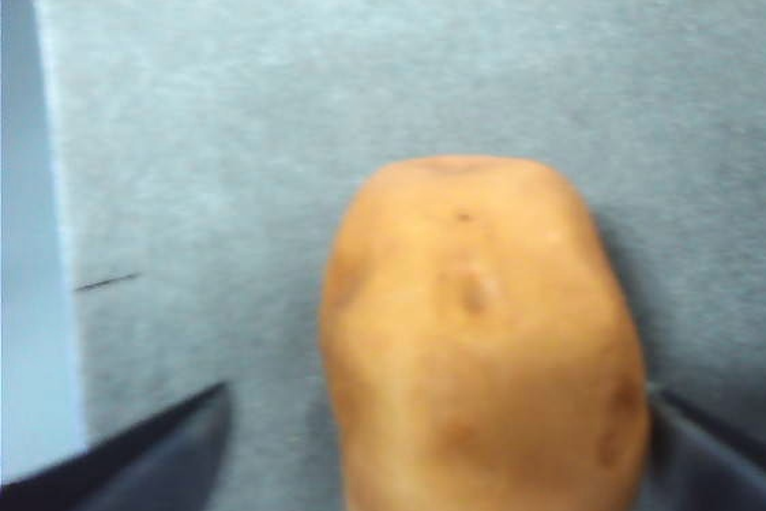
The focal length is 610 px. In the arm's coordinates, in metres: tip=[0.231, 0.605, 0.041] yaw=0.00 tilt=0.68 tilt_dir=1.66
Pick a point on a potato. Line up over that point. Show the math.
Potato: pixel (481, 376)
Where the gripper would land: (446, 397)
Error right in the picture ≈ 0.008 m
Error up in the picture ≈ -0.001 m
Picture right, in the arm's axes = (cos(yaw), sin(yaw)) = (cos(0.00), sin(0.00)) = (1.000, 0.000)
Picture up, in the arm's axes = (-sin(yaw), cos(yaw)) = (0.000, 1.000)
Move = error right * picture right + error up * picture up = 0.008 * (1.000, 0.000) + (-0.001) * (0.000, 1.000) = (0.008, -0.001) m
Goal = tip + move = (0.231, 0.605) + (0.008, -0.001) = (0.239, 0.604) m
Distance to move = sqrt(0.008^2 + (-0.001)^2) = 0.008 m
Lined up before moving (within 0.02 m)? 0.008 < 0.02, so yes
